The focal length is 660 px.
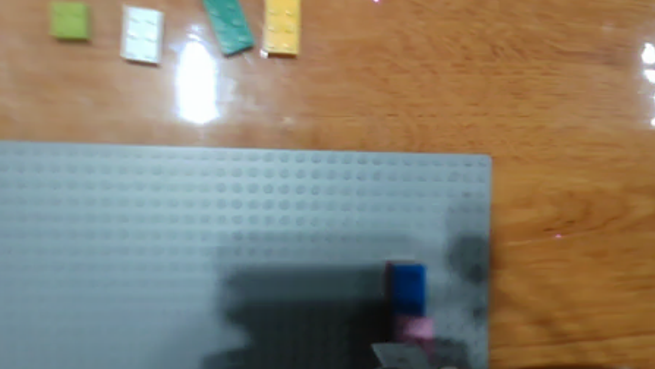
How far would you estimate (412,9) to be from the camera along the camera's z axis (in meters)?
0.341

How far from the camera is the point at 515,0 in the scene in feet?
1.146

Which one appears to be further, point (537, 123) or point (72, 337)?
point (537, 123)

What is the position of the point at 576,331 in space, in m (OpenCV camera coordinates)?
(0.127, 0.075, 0.347)

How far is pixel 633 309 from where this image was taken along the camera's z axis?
35.1 cm

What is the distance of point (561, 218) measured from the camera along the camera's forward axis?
34.6cm

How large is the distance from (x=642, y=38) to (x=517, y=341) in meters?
0.168

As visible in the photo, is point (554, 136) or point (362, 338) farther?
point (554, 136)

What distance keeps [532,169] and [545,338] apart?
0.285 feet

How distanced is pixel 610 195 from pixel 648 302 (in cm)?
5.9

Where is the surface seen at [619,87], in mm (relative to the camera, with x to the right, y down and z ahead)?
(148, -49, 352)

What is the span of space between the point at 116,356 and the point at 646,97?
11.54 inches

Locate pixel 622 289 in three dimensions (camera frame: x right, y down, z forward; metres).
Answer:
(0.150, 0.054, 0.350)

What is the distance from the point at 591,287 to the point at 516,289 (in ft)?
0.128

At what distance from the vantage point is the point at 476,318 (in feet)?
1.063

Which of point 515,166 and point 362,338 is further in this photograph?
point 515,166

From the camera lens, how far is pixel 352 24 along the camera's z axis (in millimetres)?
336

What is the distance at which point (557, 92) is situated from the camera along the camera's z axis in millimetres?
348

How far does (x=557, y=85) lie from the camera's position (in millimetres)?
348

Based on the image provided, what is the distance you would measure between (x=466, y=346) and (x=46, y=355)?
198 millimetres

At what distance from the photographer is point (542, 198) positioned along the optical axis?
345mm
